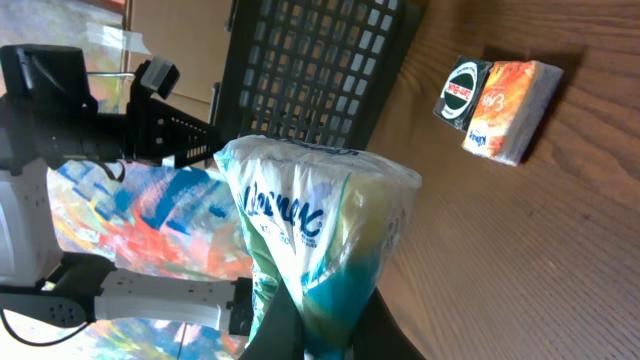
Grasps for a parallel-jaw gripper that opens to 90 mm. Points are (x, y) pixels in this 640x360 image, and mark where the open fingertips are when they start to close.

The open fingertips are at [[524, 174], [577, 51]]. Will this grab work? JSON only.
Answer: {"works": false, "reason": "slips"}

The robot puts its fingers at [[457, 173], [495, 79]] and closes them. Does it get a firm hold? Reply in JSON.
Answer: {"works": false, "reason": "finger_hits_object"}

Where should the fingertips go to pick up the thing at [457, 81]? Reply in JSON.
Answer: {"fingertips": [[471, 156], [511, 59]]}

